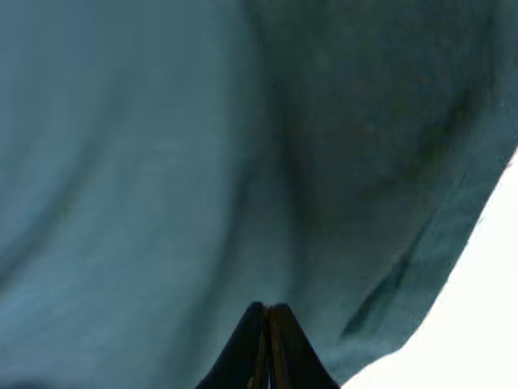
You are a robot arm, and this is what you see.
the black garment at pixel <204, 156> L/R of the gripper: left
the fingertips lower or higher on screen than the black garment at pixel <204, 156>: lower
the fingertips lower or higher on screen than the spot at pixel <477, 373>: higher
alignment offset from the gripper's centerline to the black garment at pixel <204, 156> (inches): left 1.0, then up 1.0
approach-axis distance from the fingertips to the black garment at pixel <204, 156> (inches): 2.6
